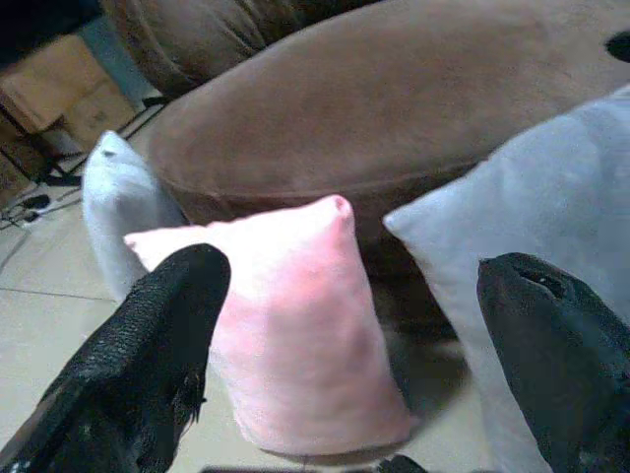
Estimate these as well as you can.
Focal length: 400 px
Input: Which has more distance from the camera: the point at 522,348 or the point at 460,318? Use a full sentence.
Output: In this photo, of the point at 460,318 and the point at 522,348, the more distant one is the point at 460,318.
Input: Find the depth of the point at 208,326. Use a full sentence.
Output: The camera sees the point at 208,326 at a depth of 8.6 centimeters.
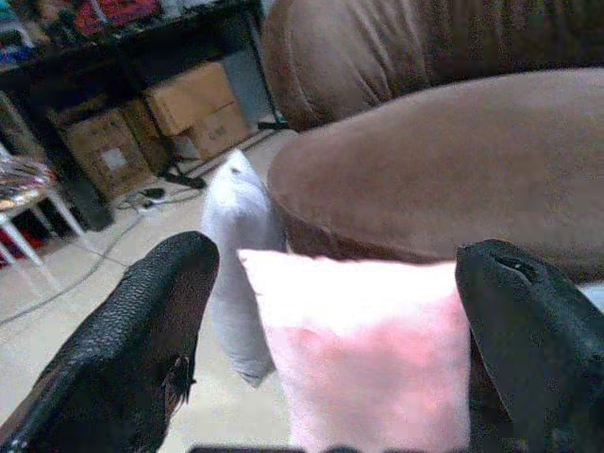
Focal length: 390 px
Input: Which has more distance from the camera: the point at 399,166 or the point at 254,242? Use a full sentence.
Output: In this photo, of the point at 254,242 and the point at 399,166, the more distant one is the point at 254,242.
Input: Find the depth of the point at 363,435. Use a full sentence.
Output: The camera sees the point at 363,435 at a depth of 41.0 centimeters.
